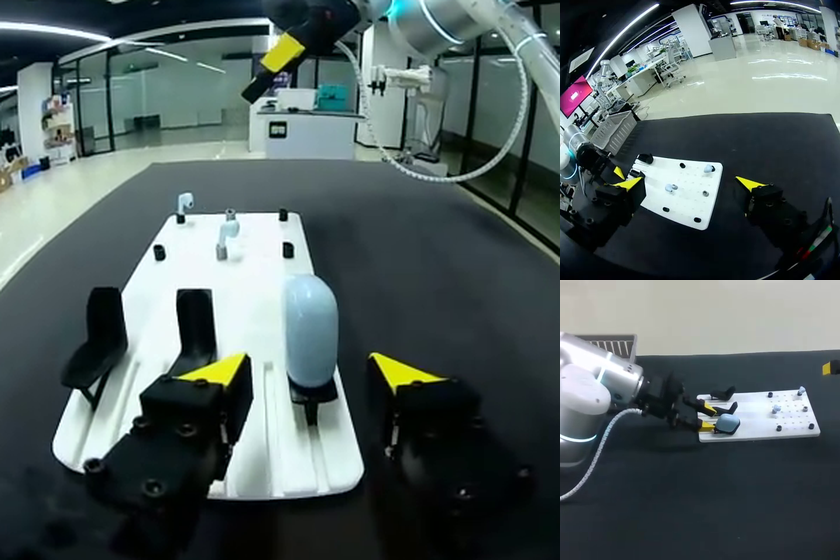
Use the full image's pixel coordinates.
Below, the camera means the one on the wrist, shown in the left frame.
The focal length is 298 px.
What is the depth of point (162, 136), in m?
4.310
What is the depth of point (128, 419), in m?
0.110
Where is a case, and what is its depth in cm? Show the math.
Pixel: (312, 326)
Edge pixels: (283, 331), (337, 331)
Apparent size = 337 - 283 = 54 px
Real size ≈ 2.1 cm
Distance from the camera = focal length · real size / apparent size = 298 · 2.1 / 54 = 11.6 cm
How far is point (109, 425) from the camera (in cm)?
10.2
